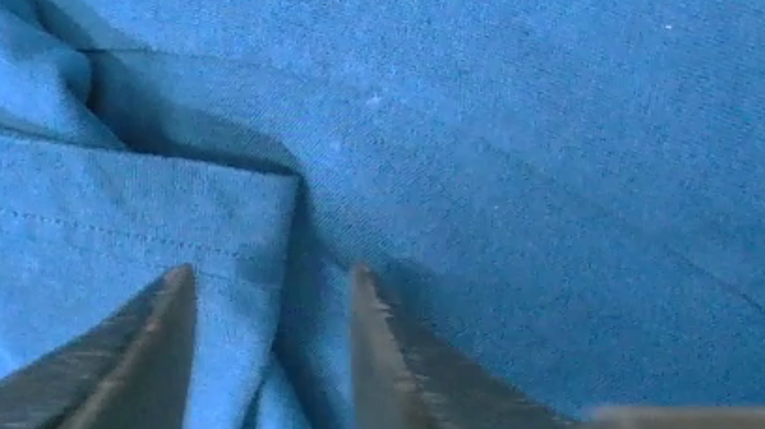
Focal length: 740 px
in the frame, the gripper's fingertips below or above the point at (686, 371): above
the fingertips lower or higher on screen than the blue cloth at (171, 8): lower
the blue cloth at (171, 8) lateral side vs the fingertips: left
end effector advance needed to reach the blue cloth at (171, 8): 4.7 cm
